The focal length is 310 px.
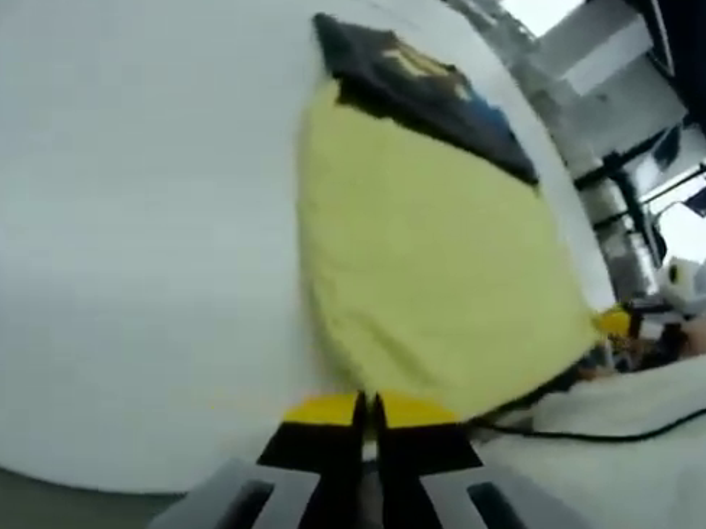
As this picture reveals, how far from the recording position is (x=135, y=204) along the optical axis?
115 mm

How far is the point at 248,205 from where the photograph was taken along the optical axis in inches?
5.79

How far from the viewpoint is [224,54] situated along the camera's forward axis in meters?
0.176

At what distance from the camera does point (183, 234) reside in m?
0.124

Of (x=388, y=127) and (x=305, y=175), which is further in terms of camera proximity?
(x=388, y=127)

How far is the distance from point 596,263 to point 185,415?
660 millimetres

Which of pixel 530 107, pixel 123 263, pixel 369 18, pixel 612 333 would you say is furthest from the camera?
pixel 530 107

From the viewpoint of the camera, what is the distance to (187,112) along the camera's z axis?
0.477ft

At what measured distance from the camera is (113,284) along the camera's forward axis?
100mm

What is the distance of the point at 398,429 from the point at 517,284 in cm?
20.9

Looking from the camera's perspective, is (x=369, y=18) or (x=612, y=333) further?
(x=369, y=18)

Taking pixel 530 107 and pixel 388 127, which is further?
pixel 530 107

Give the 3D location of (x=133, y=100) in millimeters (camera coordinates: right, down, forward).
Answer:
(-131, -96, 128)

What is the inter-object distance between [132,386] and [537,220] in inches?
16.09

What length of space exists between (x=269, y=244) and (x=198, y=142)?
7.2 cm

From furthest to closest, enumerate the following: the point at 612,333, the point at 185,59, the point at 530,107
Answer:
the point at 530,107 → the point at 612,333 → the point at 185,59

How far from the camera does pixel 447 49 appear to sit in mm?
457

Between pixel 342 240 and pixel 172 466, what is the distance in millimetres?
136

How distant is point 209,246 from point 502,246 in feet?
0.762

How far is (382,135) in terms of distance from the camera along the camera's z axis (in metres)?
0.223

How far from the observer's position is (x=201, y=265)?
12.4cm

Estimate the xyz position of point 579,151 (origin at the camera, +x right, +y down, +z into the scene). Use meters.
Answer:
(3.521, -1.784, 3.612)

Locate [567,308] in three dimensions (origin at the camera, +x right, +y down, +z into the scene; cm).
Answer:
(24.7, 5.2, 29.1)
